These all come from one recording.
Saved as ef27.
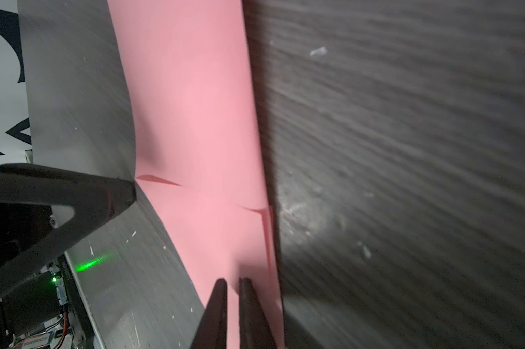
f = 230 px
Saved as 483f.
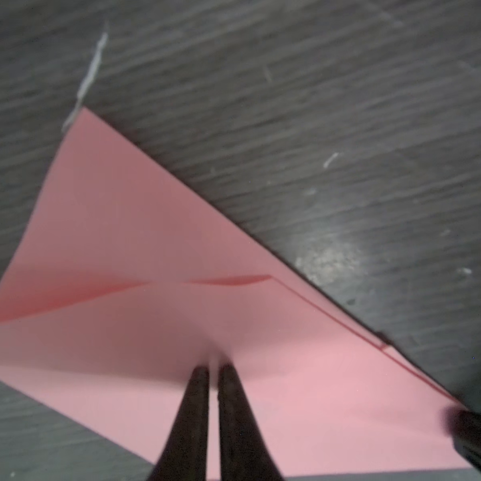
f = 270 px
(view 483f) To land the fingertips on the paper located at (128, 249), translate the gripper 2 centimeters left, 5 centimeters up and 0 centimeters forward.
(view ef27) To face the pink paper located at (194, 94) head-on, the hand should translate 1 centimeter left and 7 centimeters up.
